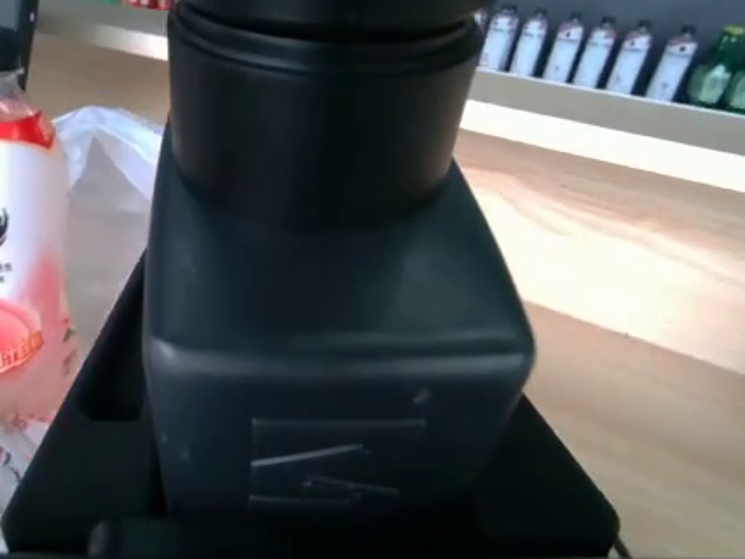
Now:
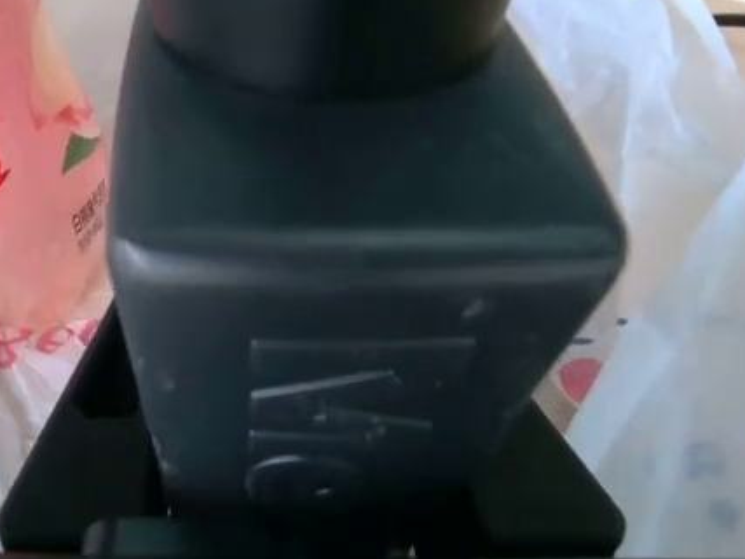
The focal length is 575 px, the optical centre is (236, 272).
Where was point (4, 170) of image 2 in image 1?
[43, 340]
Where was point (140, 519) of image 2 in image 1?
on the gripper
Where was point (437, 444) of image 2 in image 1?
on the gripper
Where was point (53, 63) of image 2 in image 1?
[64, 302]
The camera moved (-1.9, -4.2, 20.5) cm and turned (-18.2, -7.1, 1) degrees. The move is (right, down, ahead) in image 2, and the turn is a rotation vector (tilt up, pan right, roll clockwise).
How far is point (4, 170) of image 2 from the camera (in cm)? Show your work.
In image 1: (43, 340)
Lens distortion: small
Without the rotation = (43, 340) rotated by (18.2, 7.1, -1) degrees = (118, 159)
Shift in x = 118 - 4 = 114 px
Pixels from centre = 118 - 236 = -118 px
Depth = (focal length · move right - pixels from centre · move ahead) / shift = (575 · (-1.9) - (-118) · 20.5) / 114 = (-1092.5 - (-2419)) / 114 = 1326.5 / 114 = 11.6 cm
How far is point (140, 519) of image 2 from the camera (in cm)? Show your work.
In image 1: it moves with the camera, so can't triangulate
Depth ≈ 6.7 cm
